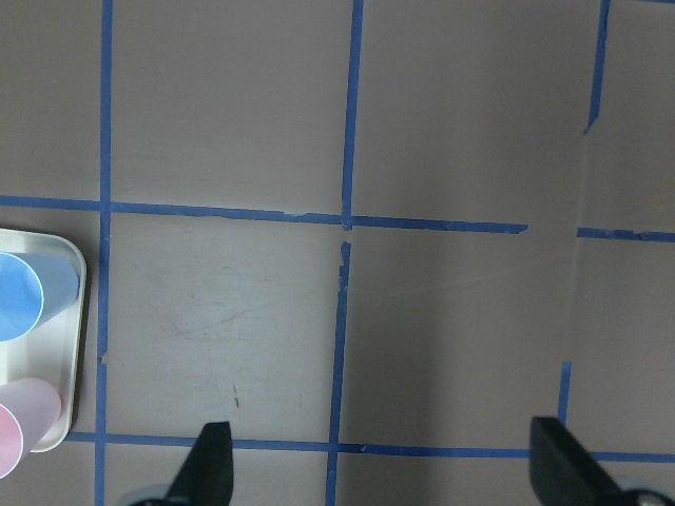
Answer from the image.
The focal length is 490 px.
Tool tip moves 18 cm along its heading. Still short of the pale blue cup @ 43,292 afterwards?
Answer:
Yes
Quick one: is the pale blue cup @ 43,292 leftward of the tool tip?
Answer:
Yes
